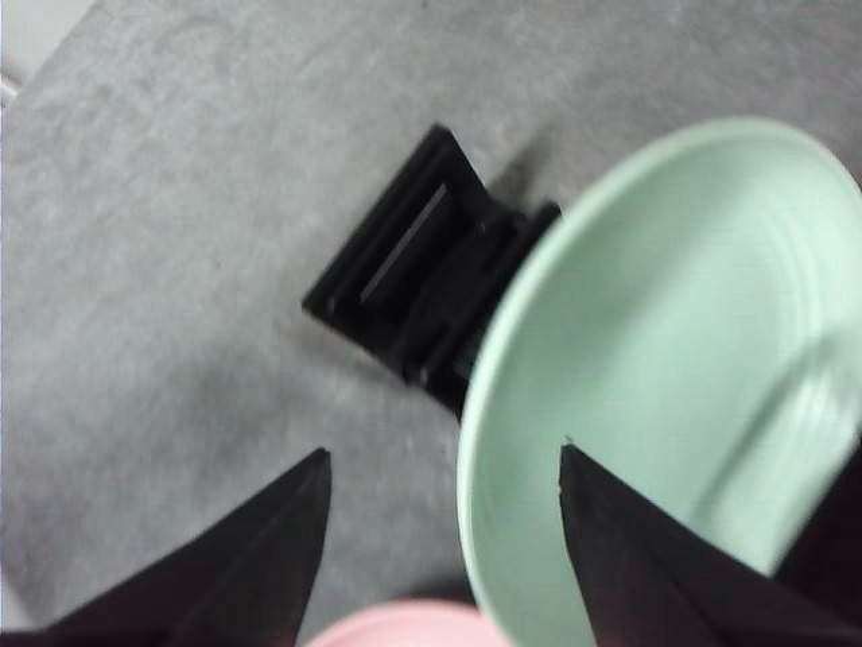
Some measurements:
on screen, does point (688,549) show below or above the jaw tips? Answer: below
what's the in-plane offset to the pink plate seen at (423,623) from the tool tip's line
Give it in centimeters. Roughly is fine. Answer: left by 1 centimetre; down by 16 centimetres
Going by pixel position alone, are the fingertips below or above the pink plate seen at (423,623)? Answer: above
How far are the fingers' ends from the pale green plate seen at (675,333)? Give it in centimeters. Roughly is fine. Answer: about 15 centimetres
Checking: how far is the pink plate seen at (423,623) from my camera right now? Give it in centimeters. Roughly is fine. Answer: about 29 centimetres
